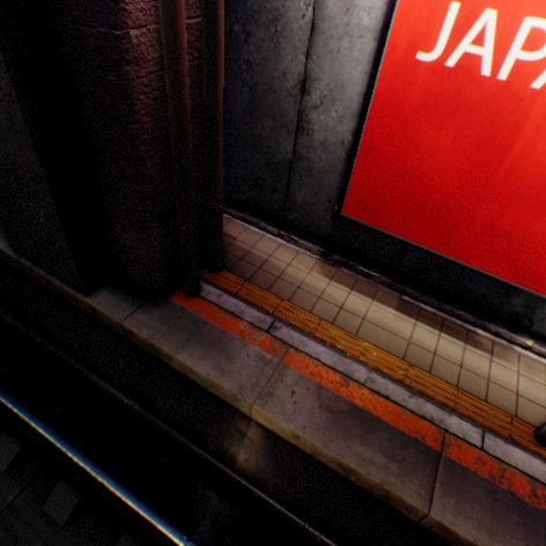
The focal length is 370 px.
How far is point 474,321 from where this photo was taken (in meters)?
5.28

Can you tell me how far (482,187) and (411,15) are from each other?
177 centimetres

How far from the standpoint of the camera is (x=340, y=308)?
5364mm

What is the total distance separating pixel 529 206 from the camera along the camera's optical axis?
3.49 metres

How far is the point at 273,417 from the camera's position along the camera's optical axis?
4.25m

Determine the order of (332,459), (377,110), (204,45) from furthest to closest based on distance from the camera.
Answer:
(332,459) → (377,110) → (204,45)

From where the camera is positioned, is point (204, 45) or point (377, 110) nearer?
point (204, 45)

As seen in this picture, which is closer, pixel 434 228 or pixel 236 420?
pixel 434 228

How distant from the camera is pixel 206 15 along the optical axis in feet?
10.5

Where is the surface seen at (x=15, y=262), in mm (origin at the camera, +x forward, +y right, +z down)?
(5654, -3812, -197)

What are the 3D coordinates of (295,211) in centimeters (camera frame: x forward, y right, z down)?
(591, 37, -103)

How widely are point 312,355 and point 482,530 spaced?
7.61ft

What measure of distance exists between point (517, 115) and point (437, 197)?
1065 mm

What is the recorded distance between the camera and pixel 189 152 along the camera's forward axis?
3.71m

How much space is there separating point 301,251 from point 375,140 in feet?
8.46

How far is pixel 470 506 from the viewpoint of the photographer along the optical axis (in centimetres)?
381

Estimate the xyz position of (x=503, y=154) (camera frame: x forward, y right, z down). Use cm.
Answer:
(332, 218, -113)

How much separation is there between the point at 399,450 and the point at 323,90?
4.28m

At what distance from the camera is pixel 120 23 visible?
285 centimetres

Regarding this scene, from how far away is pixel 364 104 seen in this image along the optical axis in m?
3.71

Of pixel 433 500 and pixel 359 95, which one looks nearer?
pixel 433 500

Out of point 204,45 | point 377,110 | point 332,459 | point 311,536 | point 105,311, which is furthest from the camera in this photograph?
point 105,311

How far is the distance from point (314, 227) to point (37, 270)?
4081mm
